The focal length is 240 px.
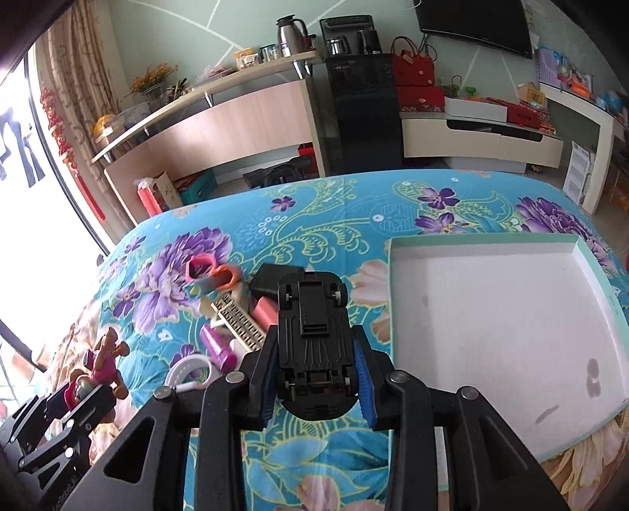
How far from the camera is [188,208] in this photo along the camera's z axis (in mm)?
477

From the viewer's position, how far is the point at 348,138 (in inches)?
43.28

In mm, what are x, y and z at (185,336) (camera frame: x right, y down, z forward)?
(-147, 75, 242)

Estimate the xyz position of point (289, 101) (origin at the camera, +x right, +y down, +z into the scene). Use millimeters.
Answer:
(-130, -939, 1095)

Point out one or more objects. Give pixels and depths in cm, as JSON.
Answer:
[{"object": "bed", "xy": [334, 204], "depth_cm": 34.9}, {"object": "car", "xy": [311, 342], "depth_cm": 9.9}, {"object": "tray", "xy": [491, 322], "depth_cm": 17.4}]

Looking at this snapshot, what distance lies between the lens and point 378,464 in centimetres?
12.6

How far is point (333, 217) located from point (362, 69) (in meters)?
0.999

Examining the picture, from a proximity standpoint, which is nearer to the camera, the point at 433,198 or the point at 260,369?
the point at 260,369

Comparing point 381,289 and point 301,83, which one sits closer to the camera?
point 381,289

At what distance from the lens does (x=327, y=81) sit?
106.0cm

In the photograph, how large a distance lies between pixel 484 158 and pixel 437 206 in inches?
51.47

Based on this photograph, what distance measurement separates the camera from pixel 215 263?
30.2 cm

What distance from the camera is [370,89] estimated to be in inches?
34.89

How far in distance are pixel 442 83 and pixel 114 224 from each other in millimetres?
2271

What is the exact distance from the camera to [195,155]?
1.344 meters

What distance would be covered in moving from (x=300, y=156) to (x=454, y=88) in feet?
3.750

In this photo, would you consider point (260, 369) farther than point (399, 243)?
No

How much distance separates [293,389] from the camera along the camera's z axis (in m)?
0.090
